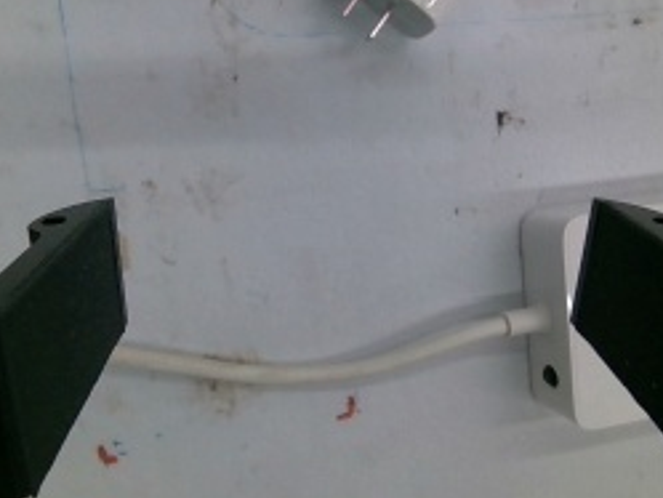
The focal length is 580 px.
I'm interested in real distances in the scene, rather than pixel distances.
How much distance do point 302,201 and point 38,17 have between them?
118mm

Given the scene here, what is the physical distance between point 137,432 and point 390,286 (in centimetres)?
11.6

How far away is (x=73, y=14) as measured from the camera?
20.1 cm

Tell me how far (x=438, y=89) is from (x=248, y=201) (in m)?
0.089

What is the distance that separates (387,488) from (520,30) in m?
0.200

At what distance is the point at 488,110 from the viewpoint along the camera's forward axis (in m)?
0.241

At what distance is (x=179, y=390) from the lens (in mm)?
226

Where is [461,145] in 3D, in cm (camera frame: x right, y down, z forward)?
(5.4, -4.3, 24.1)

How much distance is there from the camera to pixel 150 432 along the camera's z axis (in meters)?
0.225

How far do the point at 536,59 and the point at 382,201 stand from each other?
89mm

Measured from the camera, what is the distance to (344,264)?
23.5 cm

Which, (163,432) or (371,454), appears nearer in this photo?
(163,432)

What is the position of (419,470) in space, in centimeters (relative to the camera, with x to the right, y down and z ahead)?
(3.7, 9.4, 25.3)

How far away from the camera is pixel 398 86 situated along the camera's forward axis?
0.232 meters

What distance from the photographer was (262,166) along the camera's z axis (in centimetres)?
22.3

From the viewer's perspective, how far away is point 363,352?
241 mm

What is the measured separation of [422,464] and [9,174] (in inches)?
7.96

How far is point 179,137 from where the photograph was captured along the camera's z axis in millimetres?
215

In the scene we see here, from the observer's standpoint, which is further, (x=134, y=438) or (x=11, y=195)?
(x=134, y=438)

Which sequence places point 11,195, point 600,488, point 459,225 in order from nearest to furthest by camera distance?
point 11,195 < point 459,225 < point 600,488

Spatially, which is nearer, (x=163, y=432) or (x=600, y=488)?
(x=163, y=432)

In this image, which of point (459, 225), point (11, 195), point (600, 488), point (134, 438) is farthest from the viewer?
point (600, 488)

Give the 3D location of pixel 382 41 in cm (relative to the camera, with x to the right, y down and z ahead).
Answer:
(2.0, -8.3, 22.8)
